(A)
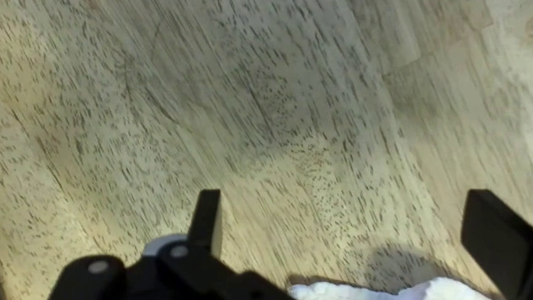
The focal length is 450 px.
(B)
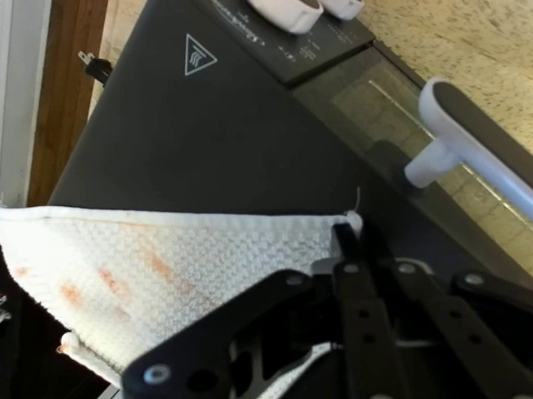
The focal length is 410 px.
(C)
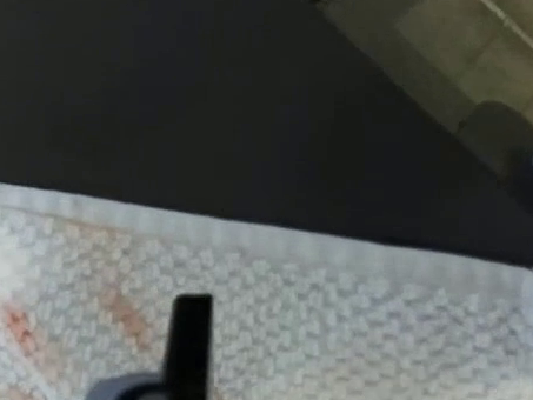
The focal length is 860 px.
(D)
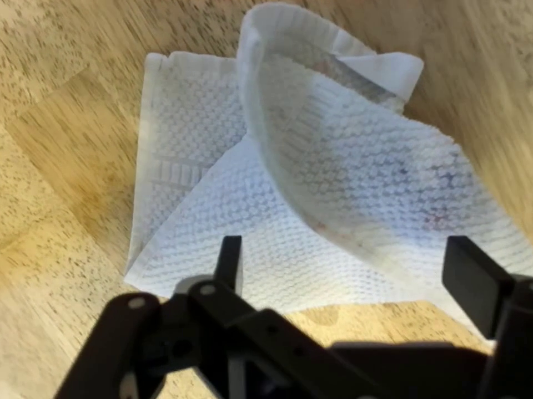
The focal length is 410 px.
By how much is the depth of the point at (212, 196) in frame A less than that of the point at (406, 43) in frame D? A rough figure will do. 2 inches
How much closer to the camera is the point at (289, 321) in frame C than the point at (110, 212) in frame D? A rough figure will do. 2 inches
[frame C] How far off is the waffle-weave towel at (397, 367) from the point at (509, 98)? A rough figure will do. 3 inches
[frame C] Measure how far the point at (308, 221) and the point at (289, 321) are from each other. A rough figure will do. 1 inch
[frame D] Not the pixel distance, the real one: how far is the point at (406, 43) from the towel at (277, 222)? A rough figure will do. 4 inches
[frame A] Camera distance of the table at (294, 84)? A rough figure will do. 10 inches
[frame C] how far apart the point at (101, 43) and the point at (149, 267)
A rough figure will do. 2 inches
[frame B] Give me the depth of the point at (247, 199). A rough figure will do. 7 inches
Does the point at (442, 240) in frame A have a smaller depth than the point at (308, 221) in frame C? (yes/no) no
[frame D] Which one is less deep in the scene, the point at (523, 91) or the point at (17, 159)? the point at (523, 91)
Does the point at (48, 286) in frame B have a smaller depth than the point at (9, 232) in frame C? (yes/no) no
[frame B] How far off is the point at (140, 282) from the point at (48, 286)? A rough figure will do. 3 inches
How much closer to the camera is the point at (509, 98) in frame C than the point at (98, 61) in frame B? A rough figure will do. 8 inches
